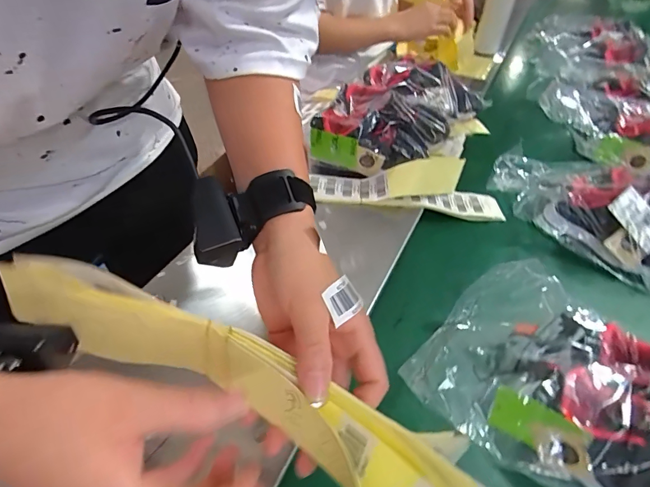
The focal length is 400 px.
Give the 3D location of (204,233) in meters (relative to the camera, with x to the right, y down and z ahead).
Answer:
(-0.087, -0.007, 0.287)

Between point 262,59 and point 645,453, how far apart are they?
42.6cm

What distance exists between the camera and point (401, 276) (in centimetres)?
51.3

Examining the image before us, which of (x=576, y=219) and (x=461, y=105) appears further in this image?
(x=461, y=105)

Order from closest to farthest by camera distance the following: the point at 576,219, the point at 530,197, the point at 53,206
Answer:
the point at 53,206, the point at 576,219, the point at 530,197

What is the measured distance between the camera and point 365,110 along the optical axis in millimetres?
594

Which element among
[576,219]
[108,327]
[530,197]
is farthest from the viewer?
[530,197]

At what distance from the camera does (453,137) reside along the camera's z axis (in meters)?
0.68

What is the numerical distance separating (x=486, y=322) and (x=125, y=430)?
37.7 cm

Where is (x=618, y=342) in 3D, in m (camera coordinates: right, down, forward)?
(0.290, 0.098, 0.398)

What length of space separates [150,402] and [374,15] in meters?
0.85

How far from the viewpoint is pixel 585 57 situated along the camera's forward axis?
0.95m

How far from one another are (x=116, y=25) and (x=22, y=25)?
5.1cm

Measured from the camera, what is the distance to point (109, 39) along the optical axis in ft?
0.84

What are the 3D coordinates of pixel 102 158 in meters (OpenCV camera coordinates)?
(-0.240, -0.091, 0.427)

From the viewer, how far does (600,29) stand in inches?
39.90

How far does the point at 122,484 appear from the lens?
181 millimetres

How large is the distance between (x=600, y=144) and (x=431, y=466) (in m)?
0.72

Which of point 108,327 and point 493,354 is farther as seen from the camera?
point 493,354

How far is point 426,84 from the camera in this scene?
0.68m

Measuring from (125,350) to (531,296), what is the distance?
39.0 centimetres

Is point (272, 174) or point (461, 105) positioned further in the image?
point (461, 105)

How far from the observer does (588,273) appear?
54.8cm
